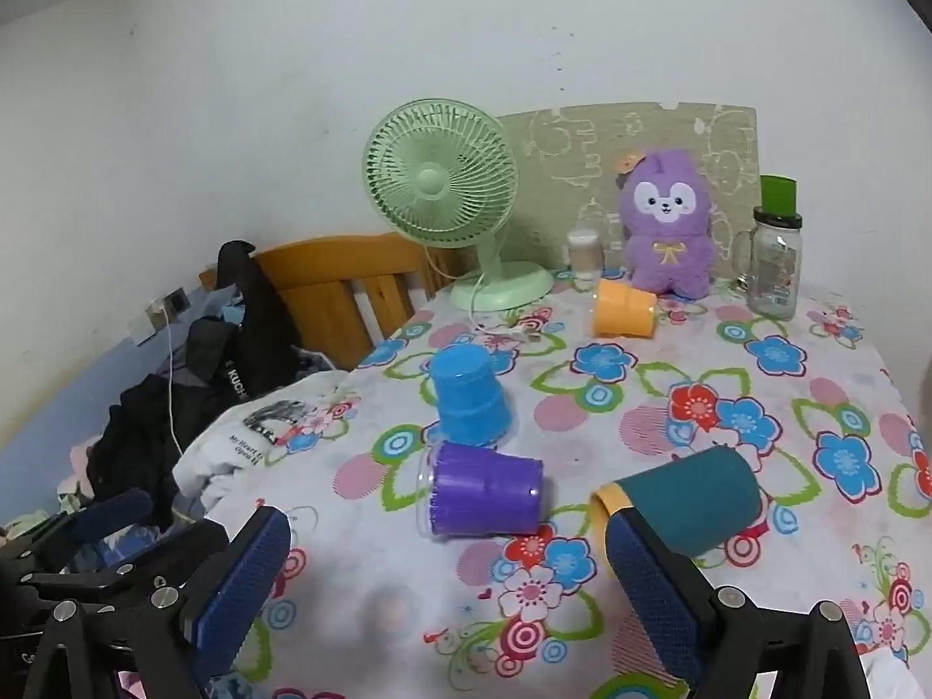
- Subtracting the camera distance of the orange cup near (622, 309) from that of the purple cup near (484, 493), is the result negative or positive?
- Negative.
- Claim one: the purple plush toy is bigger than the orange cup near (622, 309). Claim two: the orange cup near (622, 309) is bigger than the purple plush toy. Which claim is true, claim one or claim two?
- Claim one.
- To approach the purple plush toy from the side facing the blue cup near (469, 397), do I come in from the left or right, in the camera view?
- Left.
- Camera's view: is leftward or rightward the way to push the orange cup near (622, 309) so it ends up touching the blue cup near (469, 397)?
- Leftward.
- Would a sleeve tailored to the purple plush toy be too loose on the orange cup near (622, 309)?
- Yes.
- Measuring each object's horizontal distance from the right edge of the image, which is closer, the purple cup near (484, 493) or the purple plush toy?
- The purple plush toy.
